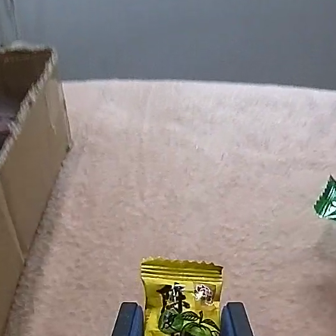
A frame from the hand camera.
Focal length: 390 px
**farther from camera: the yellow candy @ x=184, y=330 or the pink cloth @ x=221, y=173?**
pink cloth

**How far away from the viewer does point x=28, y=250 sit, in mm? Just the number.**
178

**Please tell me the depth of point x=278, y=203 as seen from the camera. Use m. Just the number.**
0.210

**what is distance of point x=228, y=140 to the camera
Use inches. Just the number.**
9.8

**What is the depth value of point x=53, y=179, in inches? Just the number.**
8.3

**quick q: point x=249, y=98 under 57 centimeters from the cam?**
Yes

